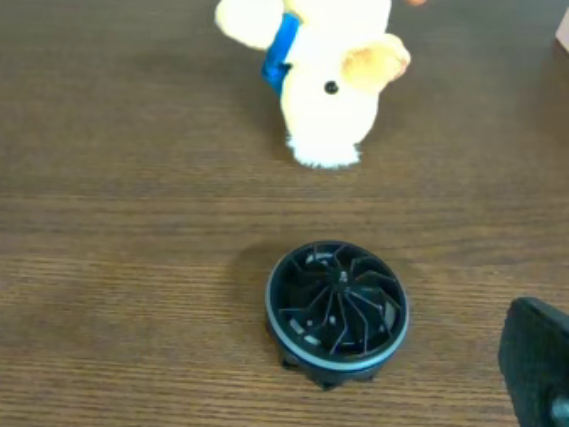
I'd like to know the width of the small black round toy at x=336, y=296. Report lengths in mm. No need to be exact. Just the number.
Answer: 50
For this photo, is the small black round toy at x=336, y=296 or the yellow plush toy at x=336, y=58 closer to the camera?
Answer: small black round toy
